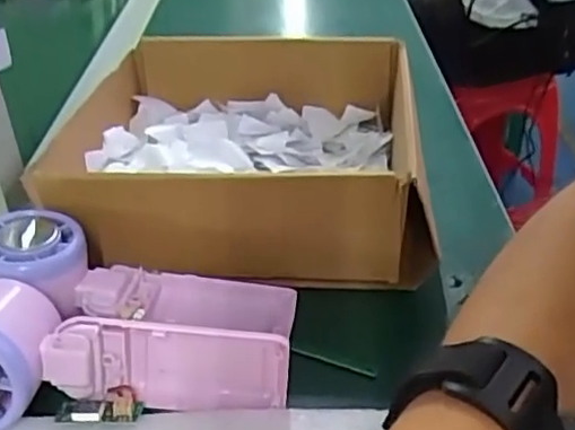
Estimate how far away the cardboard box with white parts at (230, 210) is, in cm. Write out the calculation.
Endpoints: (22, 176), (427, 179)
Actual size ~ 26.9 cm
Size in the image = sqrt((427 - 22)**2 + (179 - 176)**2) = 405 px
Focal length ~ 700 px
Depth = focal length * actual size / size in the image = 700 * 26.9 / 405 = 46.5 cm
